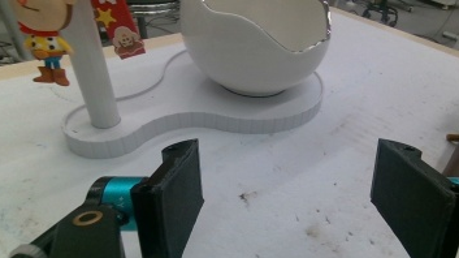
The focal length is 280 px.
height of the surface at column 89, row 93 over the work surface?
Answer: About 0.040 meters
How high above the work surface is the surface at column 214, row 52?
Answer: About 0.059 meters
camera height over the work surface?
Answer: About 0.152 meters
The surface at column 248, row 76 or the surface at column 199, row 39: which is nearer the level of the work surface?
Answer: The surface at column 248, row 76
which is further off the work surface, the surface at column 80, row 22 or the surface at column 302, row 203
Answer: The surface at column 80, row 22
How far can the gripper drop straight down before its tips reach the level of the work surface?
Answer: About 0.072 meters
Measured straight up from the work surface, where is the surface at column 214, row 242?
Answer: About 0.000 meters
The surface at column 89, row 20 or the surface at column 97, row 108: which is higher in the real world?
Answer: The surface at column 89, row 20
